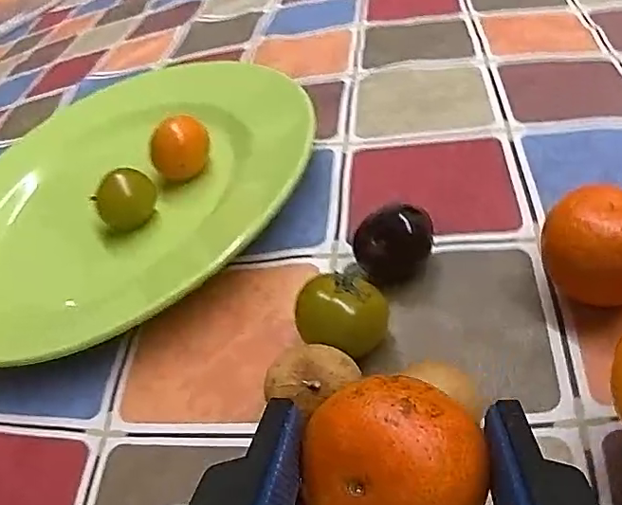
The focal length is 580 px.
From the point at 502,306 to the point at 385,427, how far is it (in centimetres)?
9.1

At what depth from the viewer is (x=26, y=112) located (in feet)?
1.411

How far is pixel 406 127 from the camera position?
273mm

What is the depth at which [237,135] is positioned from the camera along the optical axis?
0.935 feet

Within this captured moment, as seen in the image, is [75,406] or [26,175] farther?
[26,175]

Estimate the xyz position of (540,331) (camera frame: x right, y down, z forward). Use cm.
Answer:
(7.2, 2.5, 17.2)

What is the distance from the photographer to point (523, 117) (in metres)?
0.258

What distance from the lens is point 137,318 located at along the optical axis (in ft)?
0.630

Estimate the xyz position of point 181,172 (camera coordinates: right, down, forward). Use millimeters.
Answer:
(-60, -37, 265)

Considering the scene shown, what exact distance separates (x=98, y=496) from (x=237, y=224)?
0.110 metres

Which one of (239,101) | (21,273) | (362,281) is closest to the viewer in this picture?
(362,281)

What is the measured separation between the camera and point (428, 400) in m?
0.112

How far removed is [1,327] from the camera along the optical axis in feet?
0.710

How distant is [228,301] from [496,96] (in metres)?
0.169

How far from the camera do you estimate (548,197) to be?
0.214 meters

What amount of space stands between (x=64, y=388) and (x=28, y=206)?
138 mm

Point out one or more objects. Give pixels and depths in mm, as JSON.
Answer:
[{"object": "large orange", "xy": [395, 481], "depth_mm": 102}]

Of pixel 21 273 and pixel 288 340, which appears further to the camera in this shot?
pixel 21 273
